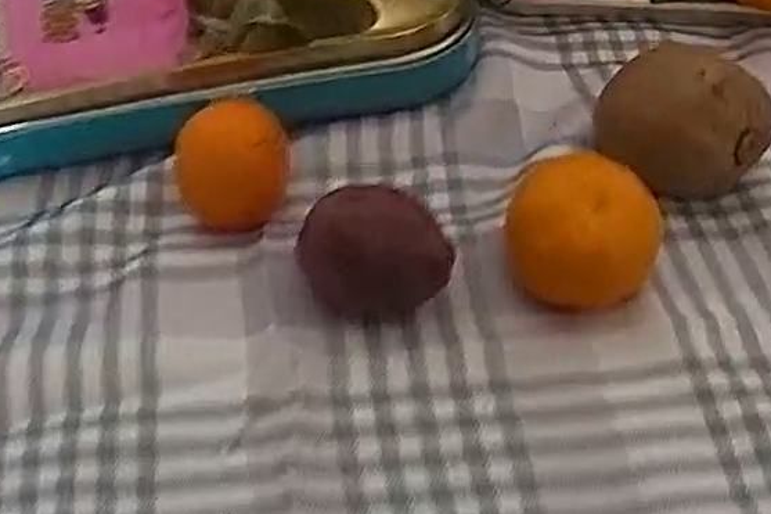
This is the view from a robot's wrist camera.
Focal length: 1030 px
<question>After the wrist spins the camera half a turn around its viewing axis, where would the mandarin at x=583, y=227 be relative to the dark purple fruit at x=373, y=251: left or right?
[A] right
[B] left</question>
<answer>[B]</answer>
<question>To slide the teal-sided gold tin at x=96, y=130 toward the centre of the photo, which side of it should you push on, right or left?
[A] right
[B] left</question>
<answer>[B]</answer>
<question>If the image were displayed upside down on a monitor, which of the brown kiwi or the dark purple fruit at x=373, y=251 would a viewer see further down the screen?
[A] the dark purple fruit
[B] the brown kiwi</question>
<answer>[B]</answer>
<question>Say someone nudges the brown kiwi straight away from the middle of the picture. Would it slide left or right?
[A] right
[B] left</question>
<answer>[A]</answer>
